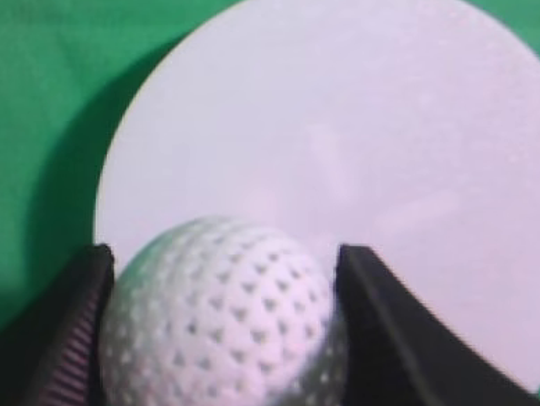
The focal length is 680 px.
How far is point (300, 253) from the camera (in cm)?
10.4
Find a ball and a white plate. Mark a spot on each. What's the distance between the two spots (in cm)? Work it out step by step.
Ball: at (225, 342), depth ≈ 9.0 cm
White plate: at (397, 143), depth ≈ 16.5 cm
Gap across the image ≈ 4.9 cm
Depth gap = 16.5 - 9.0 = 7.5 cm
Total distance = √(gap across the image² + depth gap²) = √(4.9² + 7.5²) = 9.0 cm
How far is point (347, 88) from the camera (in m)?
0.163
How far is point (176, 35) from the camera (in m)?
0.175
